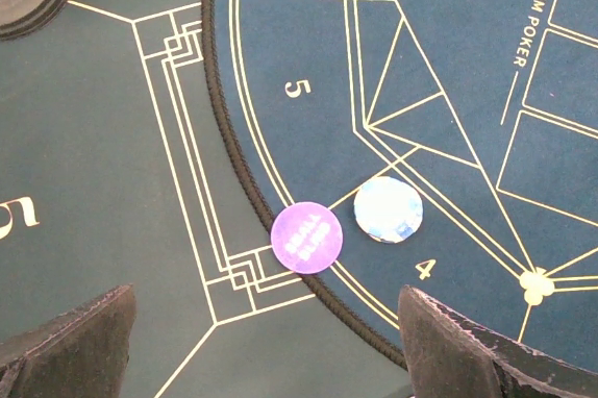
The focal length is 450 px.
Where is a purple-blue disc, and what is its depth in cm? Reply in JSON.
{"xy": [306, 229], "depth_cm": 29.6}
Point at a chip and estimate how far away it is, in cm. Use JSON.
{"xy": [389, 213], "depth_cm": 29.0}
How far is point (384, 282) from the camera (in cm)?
29.9
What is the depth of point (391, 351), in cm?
29.6
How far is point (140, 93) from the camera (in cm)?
30.8
